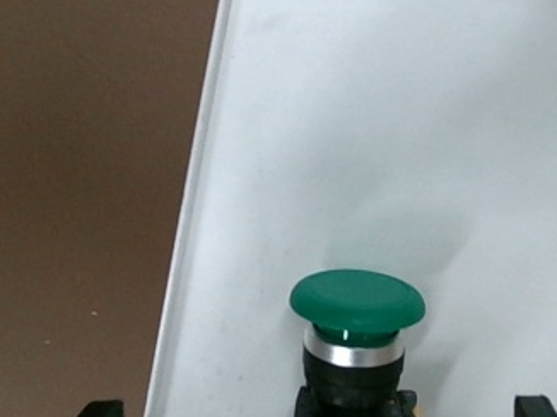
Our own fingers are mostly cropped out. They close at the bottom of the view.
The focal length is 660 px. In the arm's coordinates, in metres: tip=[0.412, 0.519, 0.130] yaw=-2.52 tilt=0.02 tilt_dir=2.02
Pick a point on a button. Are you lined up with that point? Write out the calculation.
Button: at (351, 414)
Where the gripper would land: (322, 380)
Offset right in the image ≈ 0.008 m
Offset up in the image ≈ -0.012 m
Image right, in the arm's axes = (cos(yaw), sin(yaw)) = (cos(-2.52), sin(-2.52)) = (-0.813, -0.582)
Image up, in the arm's axes = (-sin(yaw), cos(yaw)) = (0.582, -0.813)
Move = offset right × image right + offset up × image up = 0.008 × (-0.813, -0.582) + (-0.012) × (0.582, -0.813) = (-0.013, 0.005) m
New position = tip + move = (0.412, 0.519) + (-0.013, 0.005) = (0.399, 0.524) m
Length of the move = √((-0.013)² + 0.005²) = 0.014 m
Lined up (within 0.02 m)? 0.014 < 0.02, so yes
